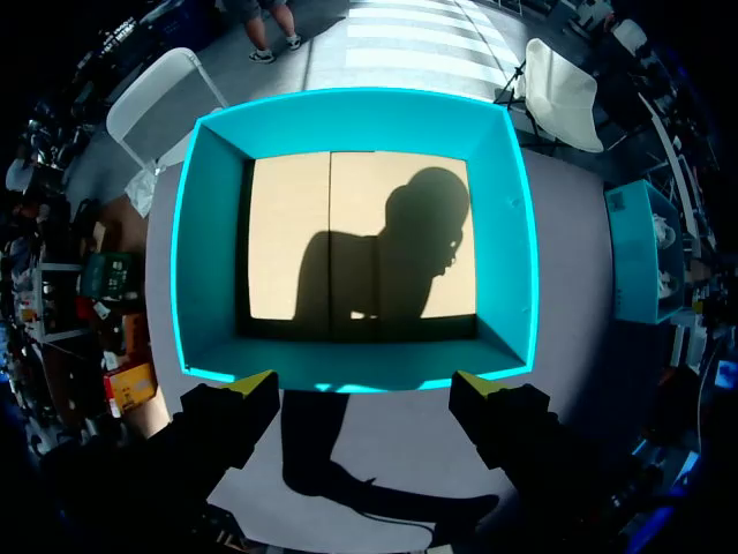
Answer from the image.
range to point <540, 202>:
0.340 m
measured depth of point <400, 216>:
0.332 m
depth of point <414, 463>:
0.340 m
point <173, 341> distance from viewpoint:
0.334 m
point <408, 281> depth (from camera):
0.333 m
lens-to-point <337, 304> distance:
0.332 m
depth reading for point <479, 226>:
0.316 m
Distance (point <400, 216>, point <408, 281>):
0.091 m
